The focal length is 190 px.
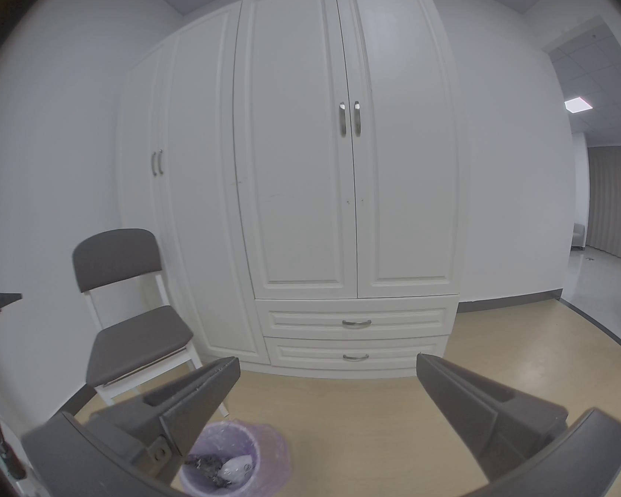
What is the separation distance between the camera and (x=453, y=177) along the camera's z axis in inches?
20.13

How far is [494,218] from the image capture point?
93.9cm

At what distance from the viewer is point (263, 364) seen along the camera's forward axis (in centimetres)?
83.9

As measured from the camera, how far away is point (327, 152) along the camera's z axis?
57.3 cm

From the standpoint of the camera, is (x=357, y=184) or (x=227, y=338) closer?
(x=357, y=184)

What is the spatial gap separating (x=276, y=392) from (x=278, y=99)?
1.171 m

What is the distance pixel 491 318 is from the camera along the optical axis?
0.979m

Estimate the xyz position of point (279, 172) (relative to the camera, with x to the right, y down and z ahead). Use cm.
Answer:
(-10.4, -24.9, 61.4)

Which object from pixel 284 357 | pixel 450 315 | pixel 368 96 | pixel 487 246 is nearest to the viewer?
pixel 368 96

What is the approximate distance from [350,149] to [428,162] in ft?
0.819

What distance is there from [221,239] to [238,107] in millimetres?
488

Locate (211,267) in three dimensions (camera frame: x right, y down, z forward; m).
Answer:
(-0.411, 0.071, 0.746)

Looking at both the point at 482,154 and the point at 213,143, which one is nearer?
the point at 213,143

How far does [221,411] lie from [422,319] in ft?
2.938

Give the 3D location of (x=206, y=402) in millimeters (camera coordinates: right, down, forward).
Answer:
(-44, 62, 59)

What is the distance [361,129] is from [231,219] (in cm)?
53.9

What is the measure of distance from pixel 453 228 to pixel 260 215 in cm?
66.1

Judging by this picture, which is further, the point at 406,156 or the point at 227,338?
the point at 227,338

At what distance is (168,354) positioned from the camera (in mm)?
475

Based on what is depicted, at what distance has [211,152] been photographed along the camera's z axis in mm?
636

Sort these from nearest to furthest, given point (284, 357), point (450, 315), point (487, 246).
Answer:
1. point (450, 315)
2. point (284, 357)
3. point (487, 246)

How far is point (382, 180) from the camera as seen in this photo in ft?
1.848

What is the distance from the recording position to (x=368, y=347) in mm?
704
